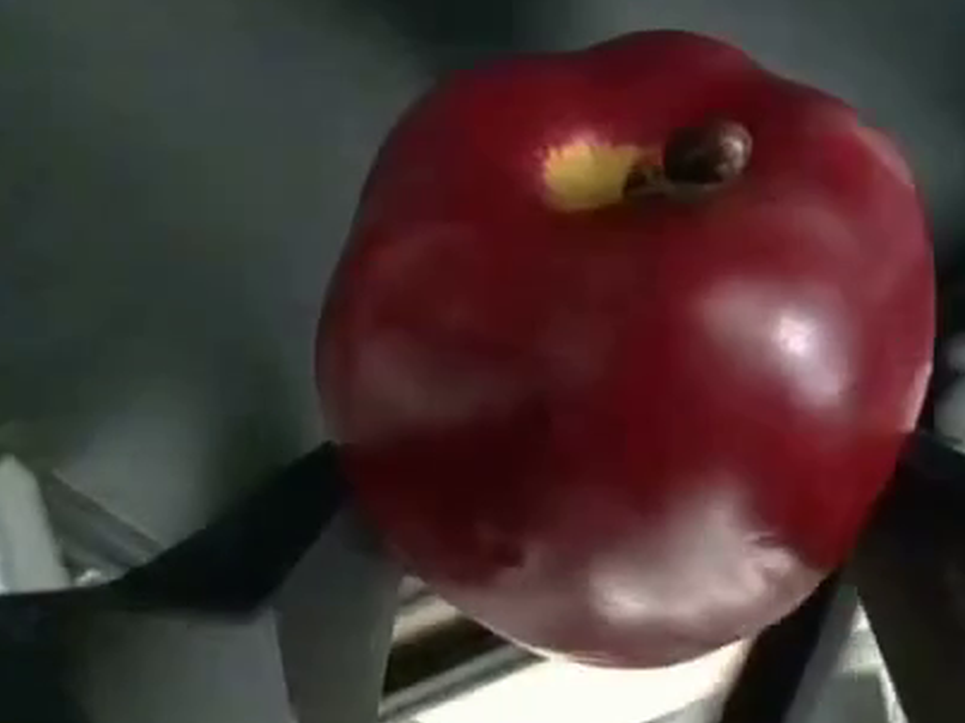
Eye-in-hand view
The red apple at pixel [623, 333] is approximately 6.1 cm in width.
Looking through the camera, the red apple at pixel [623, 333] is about 6.7 cm away.
